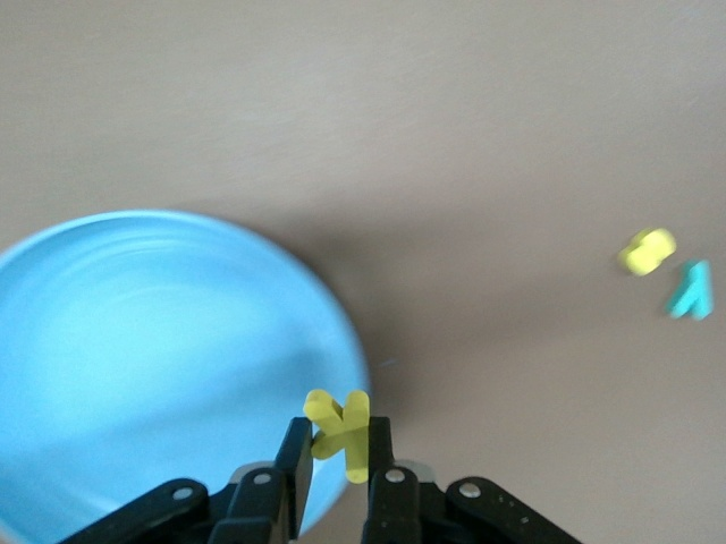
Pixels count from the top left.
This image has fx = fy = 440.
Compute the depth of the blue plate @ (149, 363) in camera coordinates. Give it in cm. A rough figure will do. 22 centimetres
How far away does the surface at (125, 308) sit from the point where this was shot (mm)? 216 millimetres
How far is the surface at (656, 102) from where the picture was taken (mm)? 235 millimetres
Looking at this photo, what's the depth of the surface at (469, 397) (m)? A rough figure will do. 0.26 metres
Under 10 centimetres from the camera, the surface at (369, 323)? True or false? False
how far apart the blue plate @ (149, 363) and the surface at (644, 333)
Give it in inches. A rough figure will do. 11 inches
